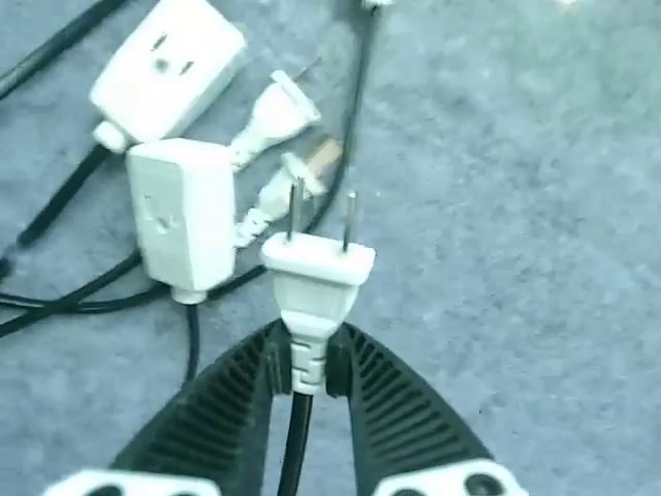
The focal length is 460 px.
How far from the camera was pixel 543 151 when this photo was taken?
195 millimetres

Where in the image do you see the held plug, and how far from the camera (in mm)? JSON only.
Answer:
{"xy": [315, 271], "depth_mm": 113}

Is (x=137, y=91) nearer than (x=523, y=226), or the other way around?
(x=137, y=91)

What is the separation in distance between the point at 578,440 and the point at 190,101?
0.216 m

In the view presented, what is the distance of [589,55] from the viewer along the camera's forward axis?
0.192 meters

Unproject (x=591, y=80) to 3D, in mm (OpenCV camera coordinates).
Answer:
(103, -70, 194)

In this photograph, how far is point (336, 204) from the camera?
185mm

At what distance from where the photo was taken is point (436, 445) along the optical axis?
0.274 ft

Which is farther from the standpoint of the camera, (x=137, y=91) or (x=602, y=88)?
(x=602, y=88)

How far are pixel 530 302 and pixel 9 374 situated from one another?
21.1 centimetres

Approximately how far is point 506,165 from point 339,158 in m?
0.070

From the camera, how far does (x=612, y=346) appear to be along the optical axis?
209 mm

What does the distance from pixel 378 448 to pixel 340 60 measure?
0.480 ft

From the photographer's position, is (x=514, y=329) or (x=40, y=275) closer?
(x=40, y=275)

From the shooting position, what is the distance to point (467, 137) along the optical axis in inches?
7.48

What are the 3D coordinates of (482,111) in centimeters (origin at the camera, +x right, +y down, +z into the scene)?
(5.7, -5.6, 19.0)

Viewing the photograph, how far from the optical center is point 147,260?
16.3 cm

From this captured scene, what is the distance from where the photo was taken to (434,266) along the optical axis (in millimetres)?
194
